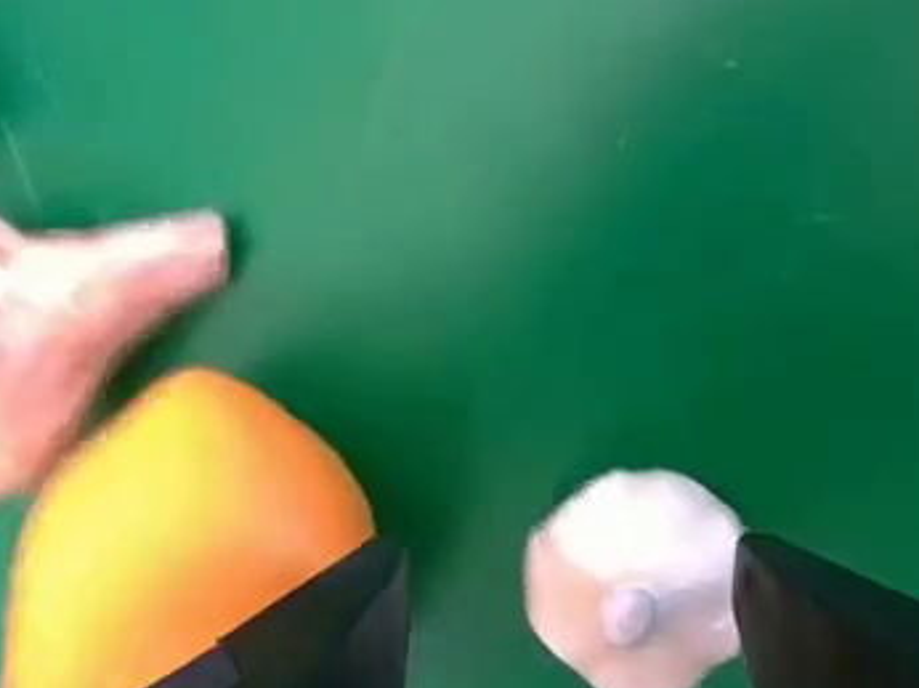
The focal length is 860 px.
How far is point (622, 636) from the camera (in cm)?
12.3
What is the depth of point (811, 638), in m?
0.086
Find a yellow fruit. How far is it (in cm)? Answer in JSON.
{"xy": [203, 508], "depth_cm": 11.1}
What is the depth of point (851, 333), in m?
0.133
